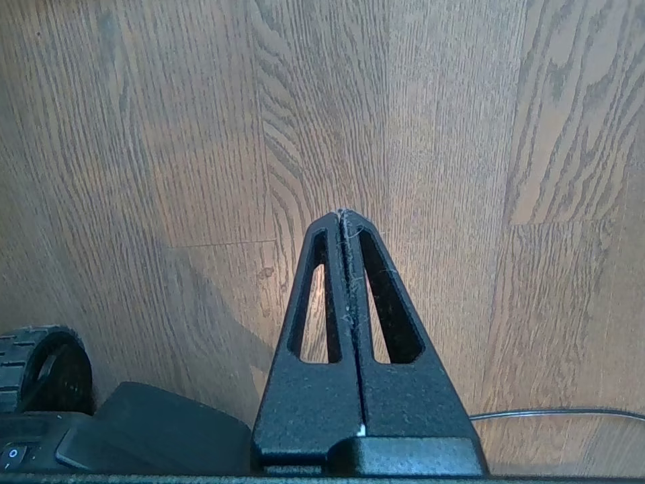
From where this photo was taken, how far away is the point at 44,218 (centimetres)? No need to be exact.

46 centimetres

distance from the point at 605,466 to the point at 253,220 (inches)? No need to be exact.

24 inches

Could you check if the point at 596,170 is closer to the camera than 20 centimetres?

no

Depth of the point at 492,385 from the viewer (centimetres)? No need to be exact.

55 centimetres

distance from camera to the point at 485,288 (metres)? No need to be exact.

0.50 metres

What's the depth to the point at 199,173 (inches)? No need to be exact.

18 inches

